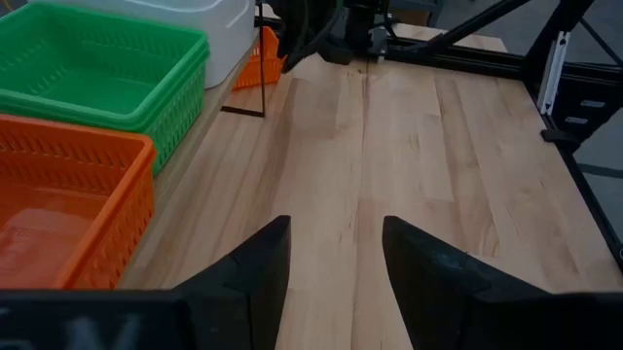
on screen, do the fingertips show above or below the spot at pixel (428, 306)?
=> above
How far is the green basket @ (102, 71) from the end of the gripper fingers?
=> roughly 0.311 m
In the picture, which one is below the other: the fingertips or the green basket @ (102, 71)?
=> the fingertips
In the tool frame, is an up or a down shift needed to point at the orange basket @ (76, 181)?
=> down
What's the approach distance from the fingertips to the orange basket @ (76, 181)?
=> roughly 0.108 m
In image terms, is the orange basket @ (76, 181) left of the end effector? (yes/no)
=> yes
